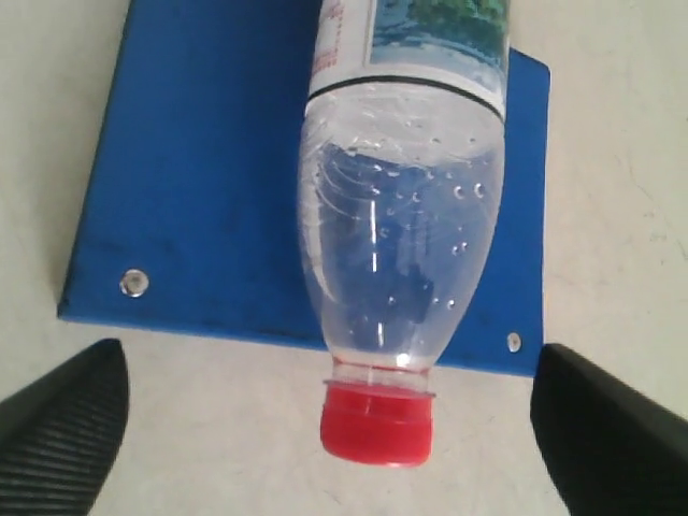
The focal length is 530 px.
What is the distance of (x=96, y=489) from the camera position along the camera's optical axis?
9.8 cm

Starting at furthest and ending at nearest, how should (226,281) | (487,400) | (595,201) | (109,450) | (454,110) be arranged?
(595,201)
(487,400)
(226,281)
(454,110)
(109,450)

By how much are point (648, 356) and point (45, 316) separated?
0.990 feet

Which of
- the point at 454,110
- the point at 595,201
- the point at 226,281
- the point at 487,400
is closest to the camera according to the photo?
the point at 454,110

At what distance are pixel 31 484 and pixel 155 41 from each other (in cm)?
13.7

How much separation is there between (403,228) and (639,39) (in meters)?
0.28

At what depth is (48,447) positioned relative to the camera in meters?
0.08

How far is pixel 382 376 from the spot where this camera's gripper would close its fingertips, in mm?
31

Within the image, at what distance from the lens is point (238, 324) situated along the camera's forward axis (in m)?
0.17

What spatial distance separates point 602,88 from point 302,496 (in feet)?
0.88

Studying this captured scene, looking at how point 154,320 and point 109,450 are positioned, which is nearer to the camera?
point 109,450

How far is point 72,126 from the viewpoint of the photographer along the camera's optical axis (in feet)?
0.57

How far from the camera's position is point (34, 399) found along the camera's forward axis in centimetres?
8.7

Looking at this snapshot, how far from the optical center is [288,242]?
0.18 meters

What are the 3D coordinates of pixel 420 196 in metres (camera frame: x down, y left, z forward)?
(-0.011, -0.022, 0.146)

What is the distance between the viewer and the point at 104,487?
0.10 m

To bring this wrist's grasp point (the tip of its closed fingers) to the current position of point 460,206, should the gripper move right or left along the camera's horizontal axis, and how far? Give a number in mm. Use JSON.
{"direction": "right", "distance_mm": 34}

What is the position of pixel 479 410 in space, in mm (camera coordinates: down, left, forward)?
(79, -63, 243)

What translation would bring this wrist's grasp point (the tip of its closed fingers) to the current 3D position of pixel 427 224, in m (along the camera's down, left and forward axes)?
(-0.035, -0.024, 0.026)

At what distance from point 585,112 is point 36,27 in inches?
10.49

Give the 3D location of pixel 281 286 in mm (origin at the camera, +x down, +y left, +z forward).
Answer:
(17, 21, 180)

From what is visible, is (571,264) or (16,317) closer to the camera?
(16,317)

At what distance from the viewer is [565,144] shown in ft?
0.95

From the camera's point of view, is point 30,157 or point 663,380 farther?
point 663,380

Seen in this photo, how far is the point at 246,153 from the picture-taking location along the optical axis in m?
0.18

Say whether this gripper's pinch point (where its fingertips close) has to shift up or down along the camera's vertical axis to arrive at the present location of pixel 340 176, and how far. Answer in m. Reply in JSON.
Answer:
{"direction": "up", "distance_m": 0.049}

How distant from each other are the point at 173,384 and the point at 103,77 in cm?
10.7
